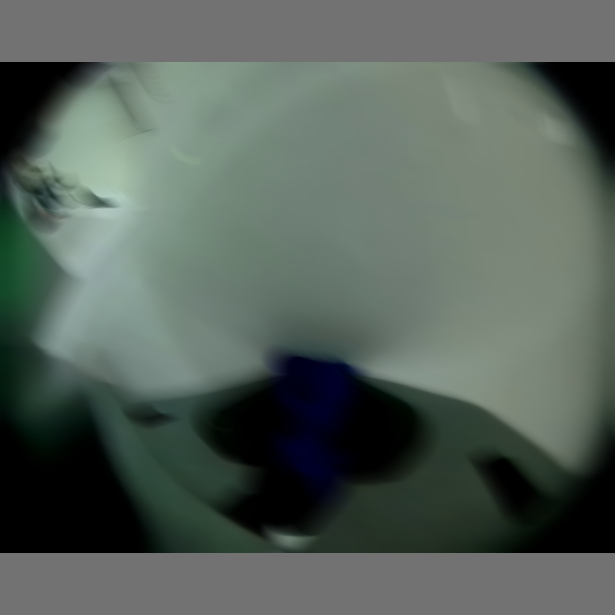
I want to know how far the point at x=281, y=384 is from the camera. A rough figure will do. 8 cm
